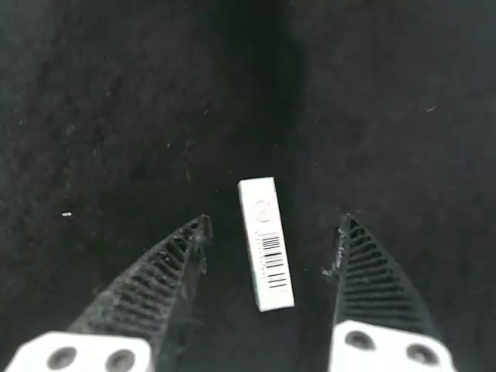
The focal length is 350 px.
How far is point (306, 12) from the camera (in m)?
0.189
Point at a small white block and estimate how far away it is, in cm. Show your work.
Pixel: (265, 244)
Opposite edges: (255, 178), (276, 308)
Apparent size = √((276 − 255)² + (308 − 178)²) = 132 px
Physical size ≈ 6.1 cm
Distance from the camera = focal length × physical size ÷ apparent size = 350 × 6.1 ÷ 132 = 16.2 cm
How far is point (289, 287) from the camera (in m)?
0.163
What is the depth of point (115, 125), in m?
0.178
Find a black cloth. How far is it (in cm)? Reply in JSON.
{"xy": [117, 93], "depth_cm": 17.9}
